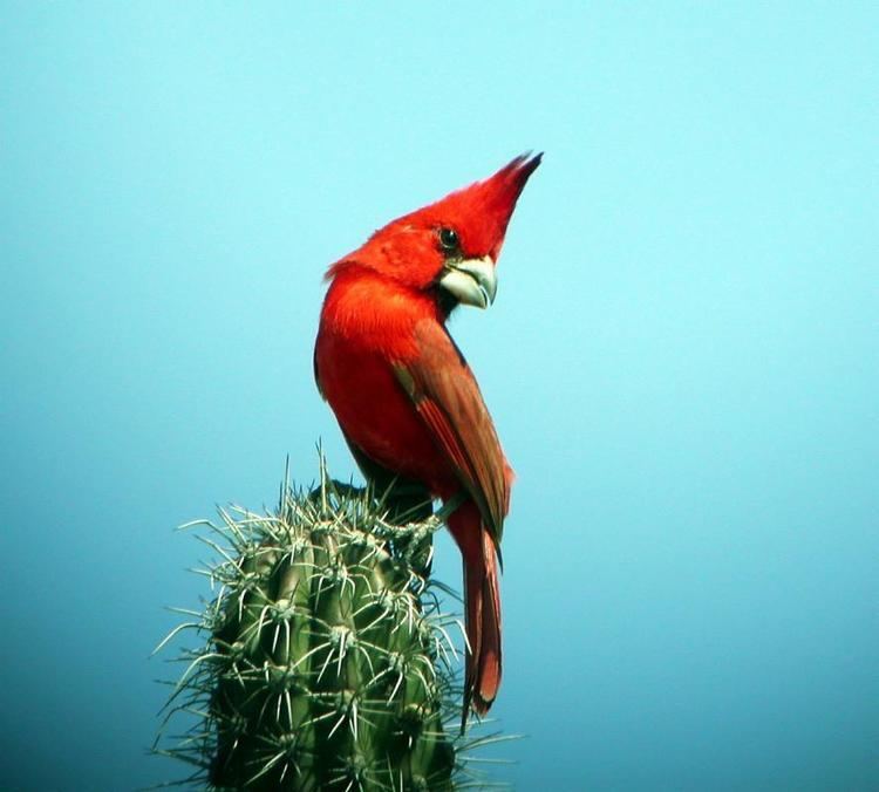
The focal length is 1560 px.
Query: What's the distance to the bird at x=427, y=383 from the camera position (cm)? Roughly is fine.
Result: Estimated at 53 cm.
